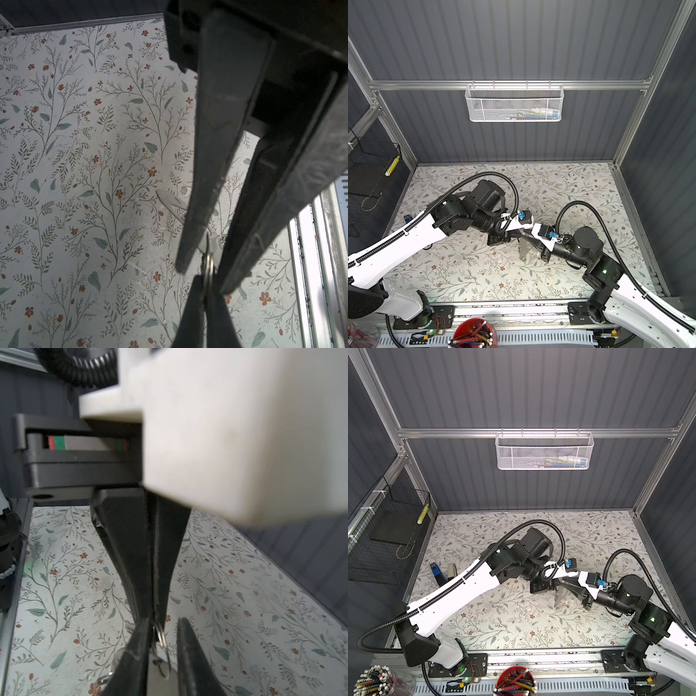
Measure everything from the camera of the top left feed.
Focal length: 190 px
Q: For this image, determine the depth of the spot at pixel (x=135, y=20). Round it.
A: 52 centimeters.
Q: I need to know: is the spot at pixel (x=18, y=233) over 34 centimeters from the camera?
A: Yes.
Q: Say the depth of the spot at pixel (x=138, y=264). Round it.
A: 37 centimeters.
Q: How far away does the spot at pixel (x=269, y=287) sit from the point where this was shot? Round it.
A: 30 centimeters.
